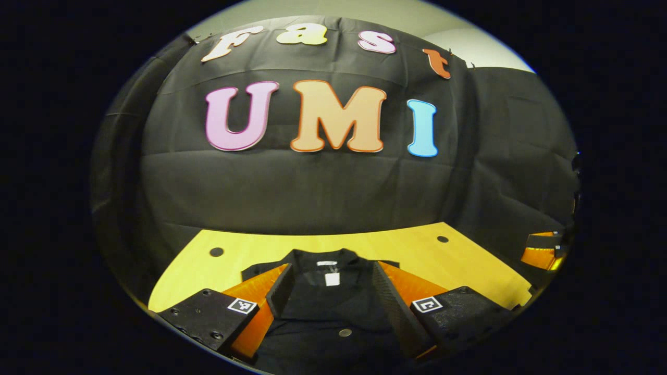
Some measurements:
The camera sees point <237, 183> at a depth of 0.521 metres.
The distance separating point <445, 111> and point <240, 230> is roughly 1.074 metres.
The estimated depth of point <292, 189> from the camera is 0.565 metres.
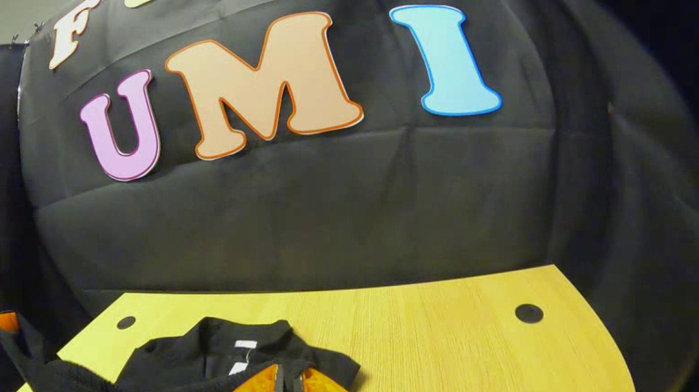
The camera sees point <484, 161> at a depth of 0.561 metres.
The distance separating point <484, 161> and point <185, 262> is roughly 0.737 metres.
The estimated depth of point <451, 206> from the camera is 0.584 metres.
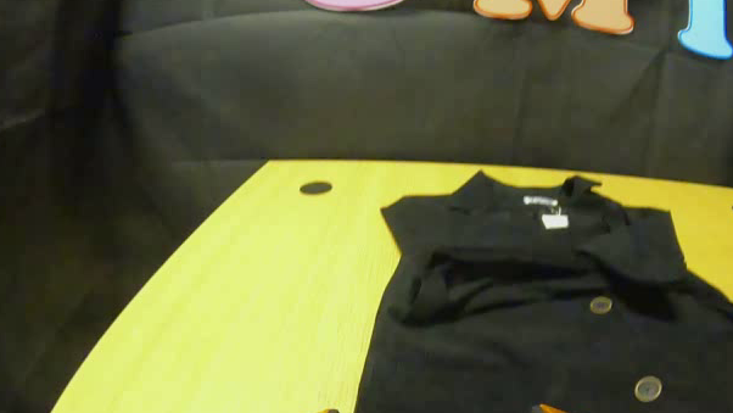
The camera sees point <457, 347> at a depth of 0.270 metres.
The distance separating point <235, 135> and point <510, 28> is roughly 0.604 metres.
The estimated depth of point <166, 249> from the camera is 0.916 metres.
